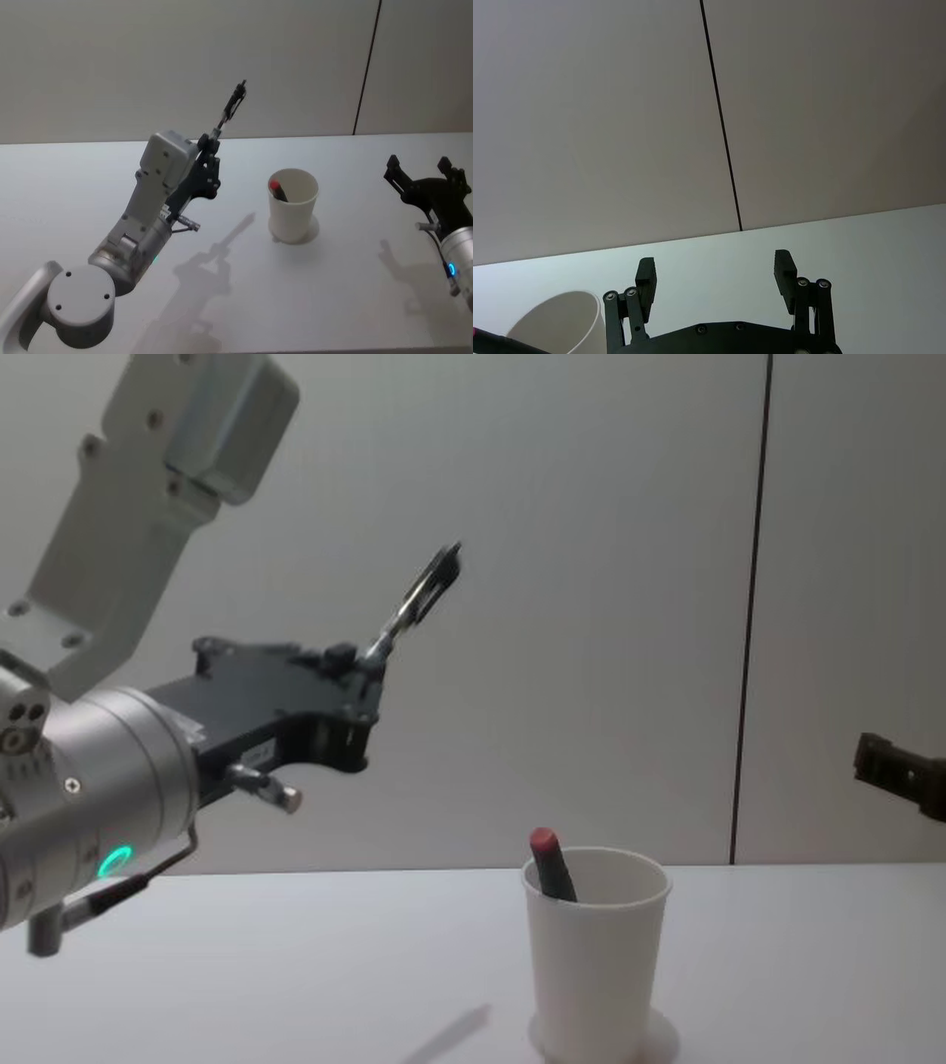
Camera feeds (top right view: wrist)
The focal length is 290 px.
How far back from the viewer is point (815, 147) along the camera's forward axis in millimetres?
467

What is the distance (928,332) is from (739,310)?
0.213m

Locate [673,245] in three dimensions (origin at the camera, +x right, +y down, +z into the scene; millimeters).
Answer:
(-63, 126, 540)

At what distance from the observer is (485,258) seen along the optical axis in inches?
23.49

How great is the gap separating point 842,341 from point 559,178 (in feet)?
1.615

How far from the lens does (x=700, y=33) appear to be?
0.403 m

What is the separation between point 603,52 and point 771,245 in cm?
39.9

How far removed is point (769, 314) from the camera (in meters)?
0.377

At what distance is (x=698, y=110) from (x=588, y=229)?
1.035ft

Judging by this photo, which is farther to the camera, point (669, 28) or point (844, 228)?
point (844, 228)

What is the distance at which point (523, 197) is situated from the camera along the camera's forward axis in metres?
0.532

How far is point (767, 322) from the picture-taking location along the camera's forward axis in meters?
0.367

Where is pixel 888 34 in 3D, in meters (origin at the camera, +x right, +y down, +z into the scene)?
(0.244, -0.194, 0.391)

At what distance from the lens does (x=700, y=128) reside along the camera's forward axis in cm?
46.3

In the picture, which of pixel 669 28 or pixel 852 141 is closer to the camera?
pixel 669 28

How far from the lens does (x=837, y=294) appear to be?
0.384 metres

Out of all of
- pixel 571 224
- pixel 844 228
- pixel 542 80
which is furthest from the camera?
pixel 571 224

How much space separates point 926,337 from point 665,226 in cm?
40.2

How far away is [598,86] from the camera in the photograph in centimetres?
44.1

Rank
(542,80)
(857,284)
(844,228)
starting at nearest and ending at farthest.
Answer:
(857,284)
(542,80)
(844,228)

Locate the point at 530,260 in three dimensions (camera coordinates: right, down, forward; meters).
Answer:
(-0.358, 0.168, 0.586)

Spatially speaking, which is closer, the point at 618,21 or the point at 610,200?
the point at 618,21

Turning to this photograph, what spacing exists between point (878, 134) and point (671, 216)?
37.2 cm
